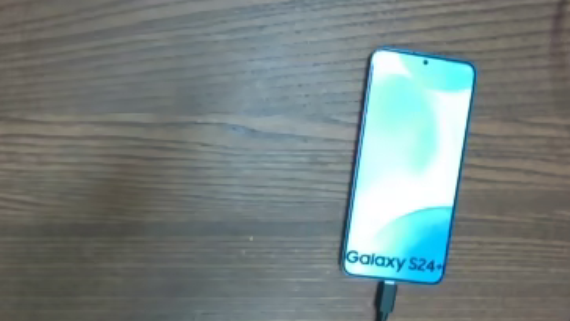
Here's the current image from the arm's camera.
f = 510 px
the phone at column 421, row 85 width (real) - 74 mm
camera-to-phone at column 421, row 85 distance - 350 mm
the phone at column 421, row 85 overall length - 157 mm
